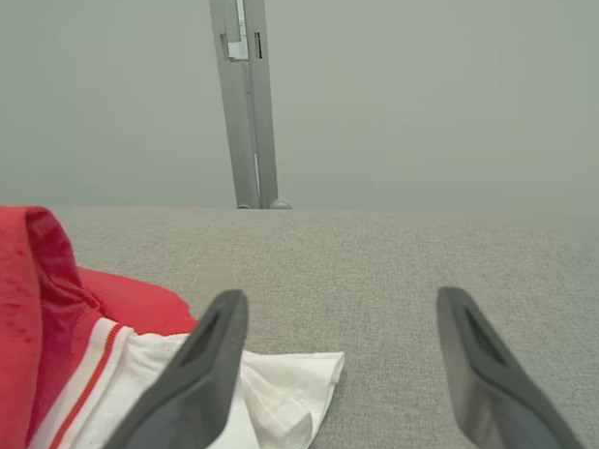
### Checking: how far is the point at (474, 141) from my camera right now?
644mm

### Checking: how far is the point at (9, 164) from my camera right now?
731mm

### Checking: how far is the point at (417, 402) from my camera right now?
234mm

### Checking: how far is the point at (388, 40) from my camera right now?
601mm

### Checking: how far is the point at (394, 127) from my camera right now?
647mm

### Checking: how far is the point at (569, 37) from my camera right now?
577mm

